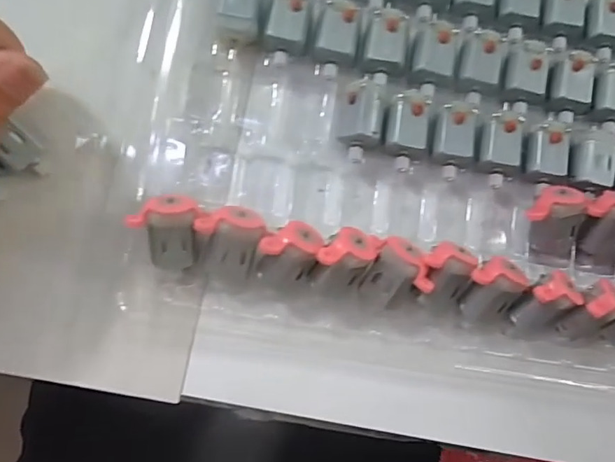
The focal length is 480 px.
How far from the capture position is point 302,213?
0.221 metres

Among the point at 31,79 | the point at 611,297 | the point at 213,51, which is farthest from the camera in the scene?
the point at 213,51

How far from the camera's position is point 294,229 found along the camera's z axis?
0.195 metres

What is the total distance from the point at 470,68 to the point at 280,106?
0.088 meters

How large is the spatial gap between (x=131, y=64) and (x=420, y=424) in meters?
0.210

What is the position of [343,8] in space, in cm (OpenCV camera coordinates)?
(1.7, -9.7, 21.7)

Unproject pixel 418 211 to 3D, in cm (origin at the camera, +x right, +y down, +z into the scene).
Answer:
(5.2, -0.9, 22.5)

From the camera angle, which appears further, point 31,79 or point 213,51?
point 213,51

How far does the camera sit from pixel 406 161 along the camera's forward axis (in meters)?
0.217

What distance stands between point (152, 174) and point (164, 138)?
0.056 ft

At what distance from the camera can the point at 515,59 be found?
22.4 cm

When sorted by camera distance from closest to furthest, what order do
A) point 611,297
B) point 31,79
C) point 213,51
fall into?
point 31,79
point 611,297
point 213,51

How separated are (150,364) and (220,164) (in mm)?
92

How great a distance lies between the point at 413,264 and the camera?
0.196m

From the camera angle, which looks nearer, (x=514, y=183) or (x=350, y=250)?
(x=350, y=250)

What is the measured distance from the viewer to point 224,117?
8.75 inches

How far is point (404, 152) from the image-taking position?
21.7 cm

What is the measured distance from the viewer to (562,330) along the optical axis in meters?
0.209

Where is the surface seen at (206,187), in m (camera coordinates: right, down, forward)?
(-0.044, -0.019, 0.218)

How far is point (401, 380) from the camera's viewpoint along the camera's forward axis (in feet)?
0.722

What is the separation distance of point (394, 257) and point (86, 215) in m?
0.134

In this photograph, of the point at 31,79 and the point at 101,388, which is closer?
the point at 31,79

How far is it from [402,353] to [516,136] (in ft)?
0.364
